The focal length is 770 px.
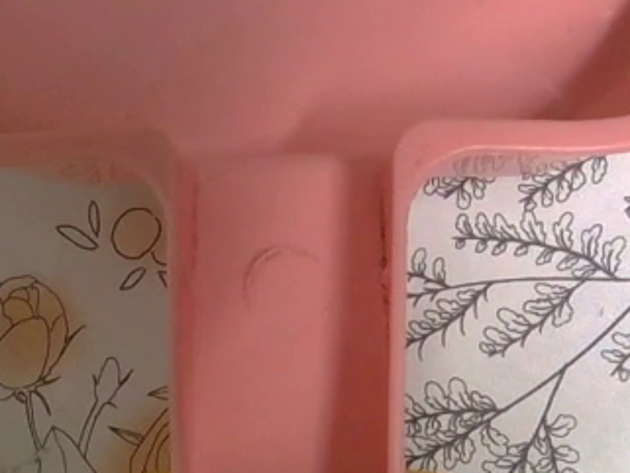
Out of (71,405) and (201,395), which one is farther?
(71,405)

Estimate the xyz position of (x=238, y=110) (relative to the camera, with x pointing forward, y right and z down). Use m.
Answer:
(0.119, -0.012, -0.020)

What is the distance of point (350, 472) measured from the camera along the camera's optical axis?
0.257ft

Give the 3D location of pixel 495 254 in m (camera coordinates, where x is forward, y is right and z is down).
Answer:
(0.124, 0.029, 0.003)

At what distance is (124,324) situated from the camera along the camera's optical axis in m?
0.127

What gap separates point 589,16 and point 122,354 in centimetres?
9.2

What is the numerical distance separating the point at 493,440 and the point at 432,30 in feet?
0.215

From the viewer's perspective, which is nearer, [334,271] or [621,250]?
[334,271]

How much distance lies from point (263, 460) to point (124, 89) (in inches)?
2.60

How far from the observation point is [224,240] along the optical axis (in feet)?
0.262

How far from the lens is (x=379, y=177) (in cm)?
8.2

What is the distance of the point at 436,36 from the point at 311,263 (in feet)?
0.180

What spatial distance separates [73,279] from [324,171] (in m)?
0.063

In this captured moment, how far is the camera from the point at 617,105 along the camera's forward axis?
115mm

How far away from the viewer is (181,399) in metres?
0.078

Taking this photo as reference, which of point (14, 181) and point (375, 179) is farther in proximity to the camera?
point (14, 181)

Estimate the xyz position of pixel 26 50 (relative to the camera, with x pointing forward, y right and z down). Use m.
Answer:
(0.118, -0.046, -0.029)

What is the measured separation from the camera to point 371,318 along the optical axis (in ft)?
0.261

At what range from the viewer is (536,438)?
0.124 m

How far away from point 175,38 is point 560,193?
0.066 metres

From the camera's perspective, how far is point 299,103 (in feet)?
0.390
